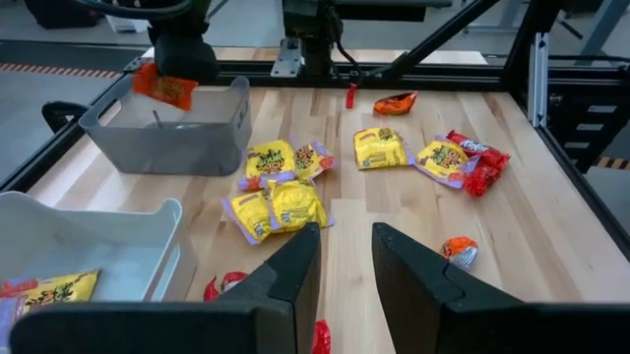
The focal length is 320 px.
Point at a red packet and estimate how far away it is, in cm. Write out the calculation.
Location: (169, 88)
Edge pixels: (135, 74), (191, 95)
Size in pixels = √((191 - 135)² + (95 - 74)²) = 60 px
True size ≈ 5.7 cm
Distance = focal length × true size / size in pixels = 320 × 5.7 / 60 = 30.4 cm
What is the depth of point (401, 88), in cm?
59.3
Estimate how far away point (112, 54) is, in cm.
275.6
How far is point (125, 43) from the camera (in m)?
2.931
